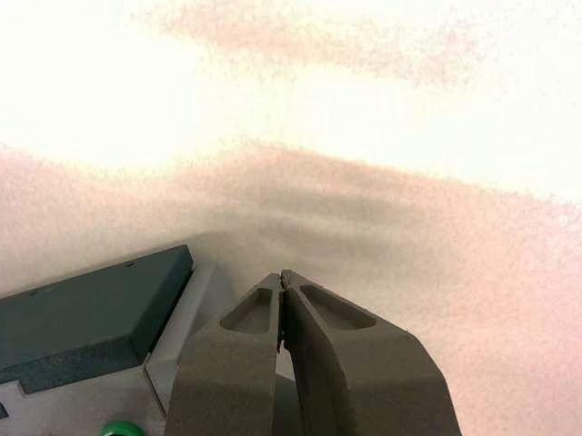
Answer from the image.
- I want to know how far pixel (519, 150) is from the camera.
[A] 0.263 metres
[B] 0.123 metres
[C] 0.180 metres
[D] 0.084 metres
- C
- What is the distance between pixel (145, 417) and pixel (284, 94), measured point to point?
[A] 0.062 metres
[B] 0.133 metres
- B
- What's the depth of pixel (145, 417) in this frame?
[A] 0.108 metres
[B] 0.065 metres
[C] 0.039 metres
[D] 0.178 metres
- A
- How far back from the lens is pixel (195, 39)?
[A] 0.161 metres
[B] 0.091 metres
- A
